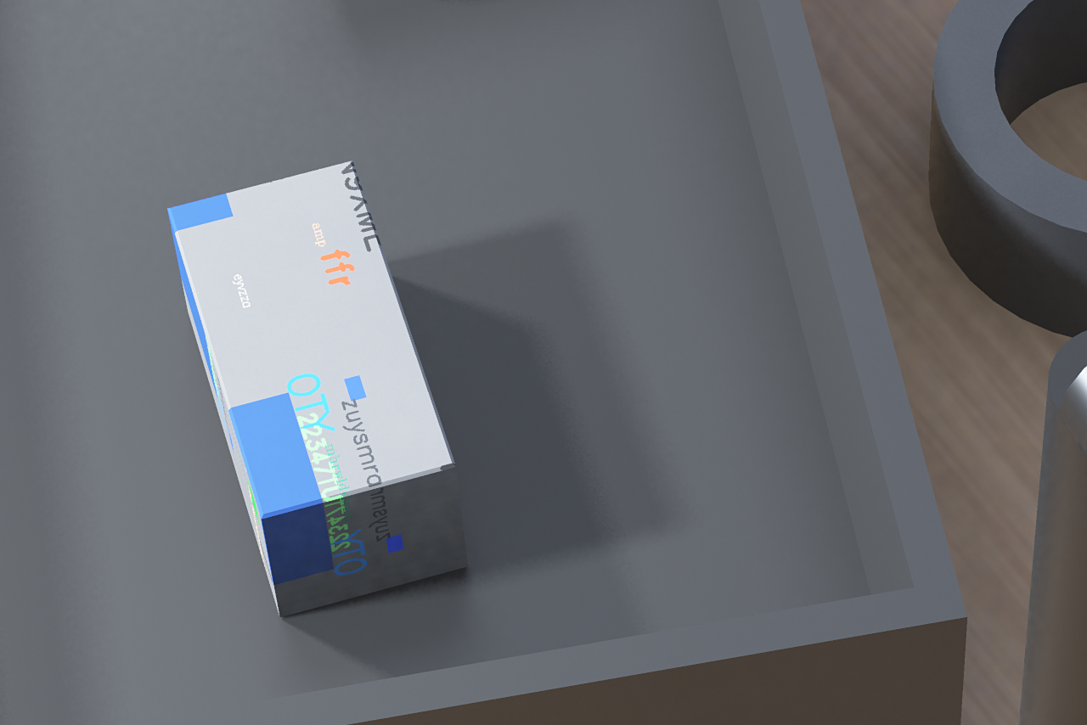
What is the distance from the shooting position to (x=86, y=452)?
113.7 centimetres

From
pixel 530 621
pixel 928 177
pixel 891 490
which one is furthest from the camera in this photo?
pixel 928 177

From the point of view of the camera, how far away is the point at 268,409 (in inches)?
42.64

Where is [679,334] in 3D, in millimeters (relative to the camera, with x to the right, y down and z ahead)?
(37, -8, 1150)

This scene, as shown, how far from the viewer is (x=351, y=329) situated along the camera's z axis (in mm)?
1096

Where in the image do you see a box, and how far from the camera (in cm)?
[319,389], 108.6 cm

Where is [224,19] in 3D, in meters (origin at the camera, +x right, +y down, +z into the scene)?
(-0.092, -0.099, 1.222)

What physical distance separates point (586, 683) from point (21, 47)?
31.6 cm

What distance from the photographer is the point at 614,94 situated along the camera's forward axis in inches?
47.20

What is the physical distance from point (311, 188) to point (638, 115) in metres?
0.116

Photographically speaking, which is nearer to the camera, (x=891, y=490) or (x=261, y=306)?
(x=891, y=490)

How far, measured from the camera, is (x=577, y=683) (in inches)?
39.56

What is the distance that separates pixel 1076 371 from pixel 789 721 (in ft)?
0.889

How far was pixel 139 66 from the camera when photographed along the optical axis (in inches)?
47.76

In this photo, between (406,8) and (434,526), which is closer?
(434,526)

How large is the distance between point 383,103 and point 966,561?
0.726 ft

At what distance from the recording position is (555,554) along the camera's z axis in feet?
3.646

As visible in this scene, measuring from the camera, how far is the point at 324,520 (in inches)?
42.26
